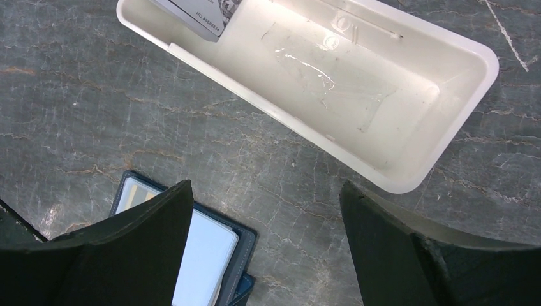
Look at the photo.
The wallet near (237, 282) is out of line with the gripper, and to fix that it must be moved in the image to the right.
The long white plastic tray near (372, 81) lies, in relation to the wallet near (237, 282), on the right side of it in the image.
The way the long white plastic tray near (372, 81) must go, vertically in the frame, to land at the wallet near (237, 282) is down.
